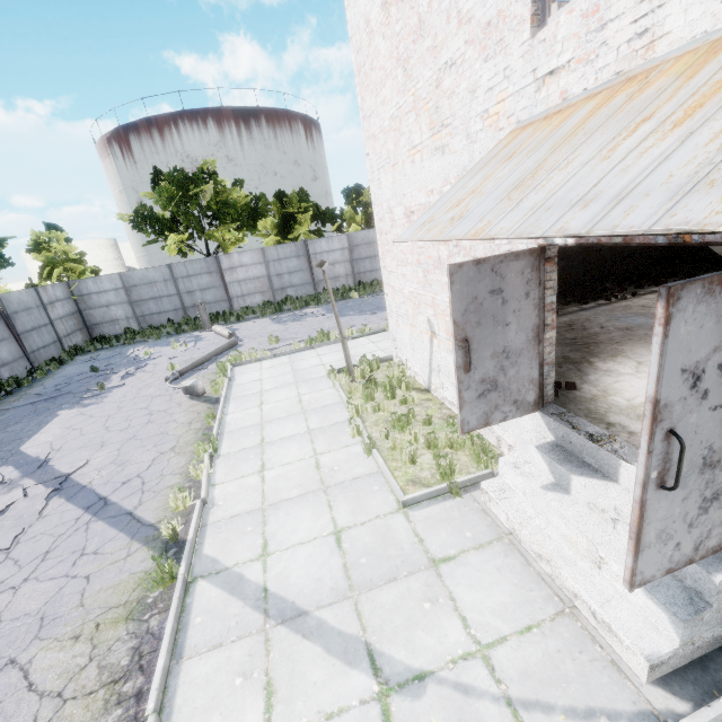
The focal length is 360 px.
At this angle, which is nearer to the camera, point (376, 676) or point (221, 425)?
point (376, 676)

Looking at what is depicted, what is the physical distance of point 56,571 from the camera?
521cm

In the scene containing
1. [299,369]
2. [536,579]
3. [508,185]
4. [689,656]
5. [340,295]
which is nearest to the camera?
[508,185]

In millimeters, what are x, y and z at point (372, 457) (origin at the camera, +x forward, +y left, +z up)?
(6562, -215, -1753)

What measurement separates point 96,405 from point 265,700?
11.2m

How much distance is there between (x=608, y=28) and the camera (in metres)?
2.92

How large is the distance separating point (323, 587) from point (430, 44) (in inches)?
298

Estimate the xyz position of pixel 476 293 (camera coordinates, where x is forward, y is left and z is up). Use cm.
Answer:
(414, -133, 77)

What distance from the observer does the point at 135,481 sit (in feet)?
23.2

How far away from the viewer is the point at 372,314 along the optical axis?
17.2m

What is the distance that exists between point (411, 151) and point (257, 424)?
21.6ft

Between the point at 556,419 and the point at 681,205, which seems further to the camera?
the point at 556,419

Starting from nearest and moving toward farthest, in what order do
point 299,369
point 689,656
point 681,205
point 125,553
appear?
point 681,205 < point 689,656 < point 125,553 < point 299,369

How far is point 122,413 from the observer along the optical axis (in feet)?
34.5

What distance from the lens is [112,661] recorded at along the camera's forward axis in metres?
3.88

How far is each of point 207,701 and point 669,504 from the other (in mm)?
4272

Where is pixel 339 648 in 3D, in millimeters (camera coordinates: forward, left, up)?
(3646, 222, -2900)

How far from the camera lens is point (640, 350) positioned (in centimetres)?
618

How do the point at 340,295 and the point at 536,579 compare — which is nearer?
the point at 536,579

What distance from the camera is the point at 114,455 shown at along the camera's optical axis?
26.9 ft

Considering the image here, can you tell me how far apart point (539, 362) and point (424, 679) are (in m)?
3.67

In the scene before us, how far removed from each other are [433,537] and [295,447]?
138 inches

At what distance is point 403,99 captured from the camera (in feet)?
21.4
